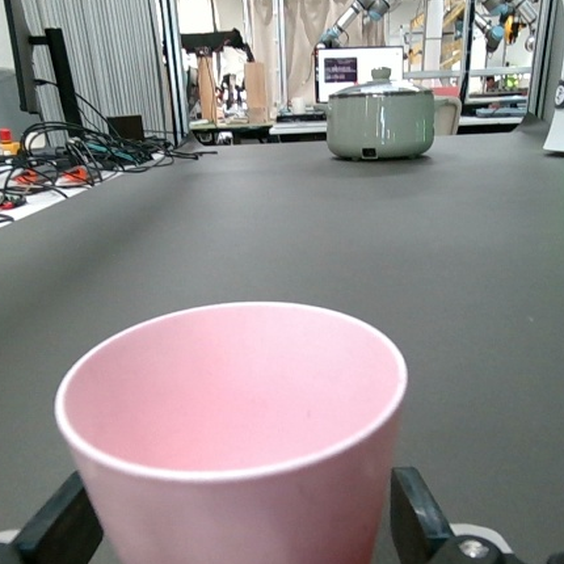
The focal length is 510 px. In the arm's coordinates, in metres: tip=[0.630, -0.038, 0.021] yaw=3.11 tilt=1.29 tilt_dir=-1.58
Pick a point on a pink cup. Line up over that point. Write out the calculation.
Pink cup: pixel (235, 438)
Going straight down, the gripper lands at: (249, 504)
Offset right in the picture ≈ -0.002 m
Offset up in the picture ≈ 0.000 m
Picture right, in the arm's axes = (cos(yaw), sin(yaw)) = (cos(3.11), sin(3.11)) = (-1.000, 0.032)
Picture up, in the arm's axes = (-sin(yaw), cos(yaw)) = (-0.032, -1.000)
Move = offset right · picture right + offset up · picture up = -0.002 · (-1.000, 0.032) + 0.000 · (-0.032, -1.000) = (0.002, 0.000) m
Target = tip + move = (0.630, -0.038) + (0.002, 0.000) = (0.632, -0.038) m
Distance to move = √(0.002² + 0.000²) = 0.002 m
Lined up before moving (within 0.02 m)? 0.002 < 0.02, so yes
